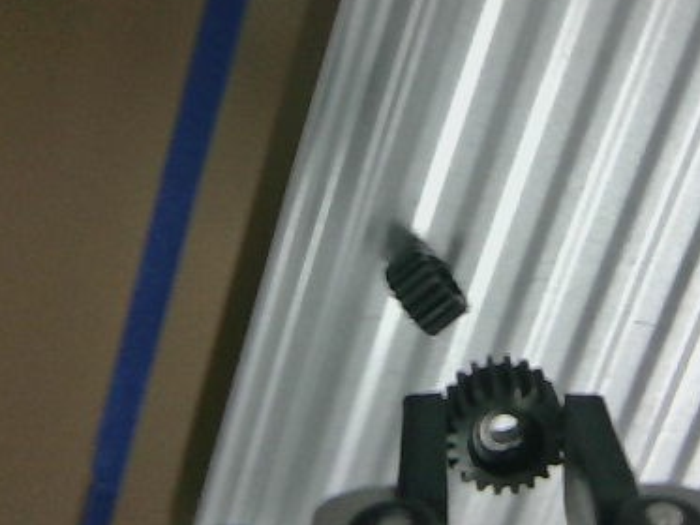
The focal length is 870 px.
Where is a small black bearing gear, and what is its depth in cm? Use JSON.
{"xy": [503, 407], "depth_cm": 14.9}
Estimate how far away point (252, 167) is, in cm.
22.5
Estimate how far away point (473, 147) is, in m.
0.223
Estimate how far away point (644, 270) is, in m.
0.231
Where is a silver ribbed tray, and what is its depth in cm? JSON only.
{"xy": [684, 51], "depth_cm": 21.8}
